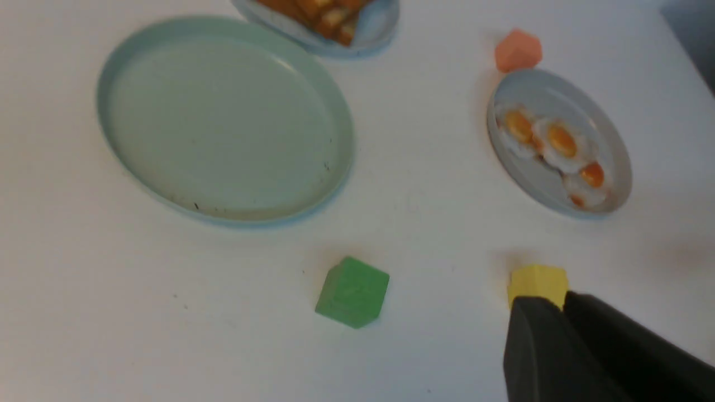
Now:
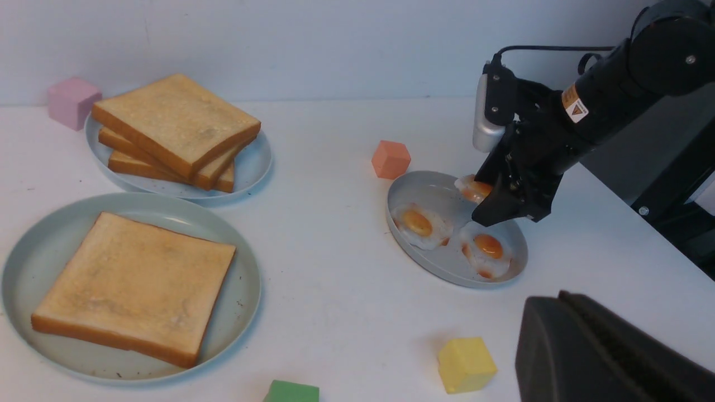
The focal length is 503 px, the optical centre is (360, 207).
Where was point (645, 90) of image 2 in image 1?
moved
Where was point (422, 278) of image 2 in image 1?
[514, 191]
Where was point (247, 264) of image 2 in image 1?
[342, 128]
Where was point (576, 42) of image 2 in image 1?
out of view
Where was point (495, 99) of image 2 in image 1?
moved
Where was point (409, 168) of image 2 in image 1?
[535, 67]
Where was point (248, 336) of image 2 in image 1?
[327, 203]
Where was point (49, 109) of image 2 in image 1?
out of view
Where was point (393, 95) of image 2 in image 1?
out of view
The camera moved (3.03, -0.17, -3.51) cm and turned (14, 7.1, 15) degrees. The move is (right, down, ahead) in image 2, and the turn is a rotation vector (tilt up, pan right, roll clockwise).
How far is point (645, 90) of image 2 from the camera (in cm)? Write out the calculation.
In image 1: it moved, so can't triangulate
Depth by eye ≈ 39.8 cm
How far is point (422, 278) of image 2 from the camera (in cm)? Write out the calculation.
In image 1: (514, 191)
Lens distortion: small
With the camera's turn undone = (514, 191) rotated by (-14, -7.1, -15) degrees = (457, 282)
Parallax in x = 457 − 422 = 35 px
Pixels from centre = 457 − 360 = 97 px
Depth = (focal length × move right − pixels from centre × move ahead) / parallax = (503 × 3.03 − 97 × (-3.51)) / 35 = (1524.09 − (-340.47)) / 35 = 1864.56 / 35 = 53.3 cm
